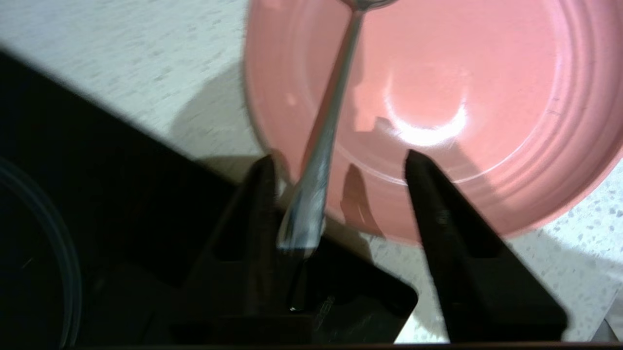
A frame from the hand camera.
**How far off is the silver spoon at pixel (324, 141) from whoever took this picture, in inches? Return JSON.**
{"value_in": 6}

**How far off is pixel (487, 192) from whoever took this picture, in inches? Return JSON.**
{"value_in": 6}

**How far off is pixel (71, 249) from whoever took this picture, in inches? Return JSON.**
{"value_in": 7}

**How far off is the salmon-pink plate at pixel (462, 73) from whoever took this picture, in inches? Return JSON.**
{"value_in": 7}

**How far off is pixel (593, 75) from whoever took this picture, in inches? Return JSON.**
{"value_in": 6}

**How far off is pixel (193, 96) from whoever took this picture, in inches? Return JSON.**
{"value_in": 7}

